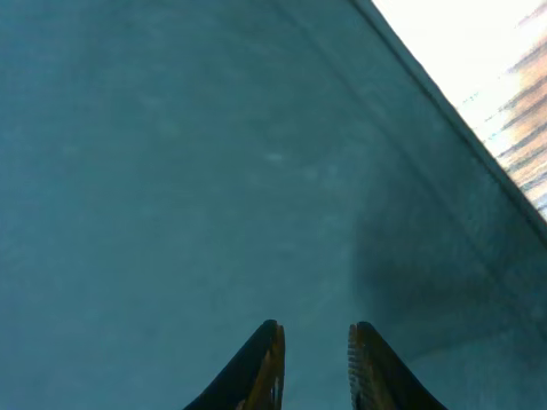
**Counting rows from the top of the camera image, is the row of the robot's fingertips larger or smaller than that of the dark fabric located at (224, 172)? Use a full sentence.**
The row number is larger for the robot's fingertips.

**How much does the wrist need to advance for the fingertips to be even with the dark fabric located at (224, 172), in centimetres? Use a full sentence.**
Projected onto the approach axis, the distance from the fingertips to the dark fabric located at (224, 172) comes to 7.0 cm.

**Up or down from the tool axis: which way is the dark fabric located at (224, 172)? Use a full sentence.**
In the gripper's own frame, the vertical direction toward the dark fabric located at (224, 172) is up.

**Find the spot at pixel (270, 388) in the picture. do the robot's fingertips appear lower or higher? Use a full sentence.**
In the picture, the robot's fingertips appear higher than the spot at pixel (270, 388).

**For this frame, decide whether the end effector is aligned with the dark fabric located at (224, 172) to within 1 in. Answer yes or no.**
No

